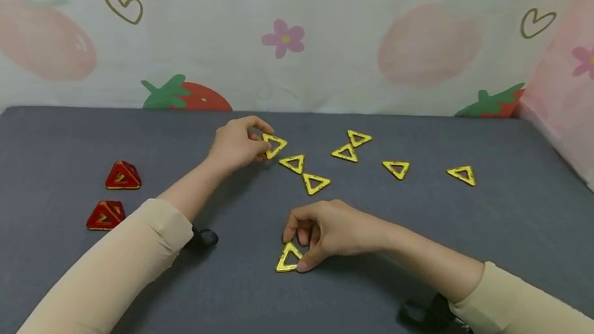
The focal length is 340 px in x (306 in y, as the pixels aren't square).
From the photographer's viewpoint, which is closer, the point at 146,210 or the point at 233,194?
the point at 146,210

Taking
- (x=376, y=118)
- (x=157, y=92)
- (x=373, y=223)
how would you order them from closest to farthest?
1. (x=373, y=223)
2. (x=157, y=92)
3. (x=376, y=118)

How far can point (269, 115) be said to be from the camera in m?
0.641

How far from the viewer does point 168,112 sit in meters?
0.634

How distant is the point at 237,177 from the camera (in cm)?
52.5

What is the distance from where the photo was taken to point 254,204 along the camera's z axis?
1.616 feet

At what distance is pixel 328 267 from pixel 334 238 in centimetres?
7.1

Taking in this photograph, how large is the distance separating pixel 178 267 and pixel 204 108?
0.336m

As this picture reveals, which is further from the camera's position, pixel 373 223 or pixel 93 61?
pixel 93 61

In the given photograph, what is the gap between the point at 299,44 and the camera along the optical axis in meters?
0.535

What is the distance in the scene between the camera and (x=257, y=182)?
52.2cm

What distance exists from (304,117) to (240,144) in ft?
0.787

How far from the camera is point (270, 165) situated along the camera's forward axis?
0.552m

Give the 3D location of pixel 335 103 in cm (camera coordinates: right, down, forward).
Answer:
(7.4, -13.5, 63.7)

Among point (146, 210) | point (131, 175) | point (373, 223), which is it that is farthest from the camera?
point (131, 175)

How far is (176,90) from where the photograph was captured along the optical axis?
1.918 ft

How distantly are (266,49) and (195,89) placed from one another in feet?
0.500

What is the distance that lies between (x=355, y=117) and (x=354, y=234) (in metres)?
0.336

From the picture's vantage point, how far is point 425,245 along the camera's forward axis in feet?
1.191

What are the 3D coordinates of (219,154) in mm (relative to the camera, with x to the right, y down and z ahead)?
(-96, -17, 411)

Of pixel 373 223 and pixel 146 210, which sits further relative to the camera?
pixel 373 223

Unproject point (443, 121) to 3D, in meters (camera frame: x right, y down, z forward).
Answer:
(0.288, -0.101, 0.677)

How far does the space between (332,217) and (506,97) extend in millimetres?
471
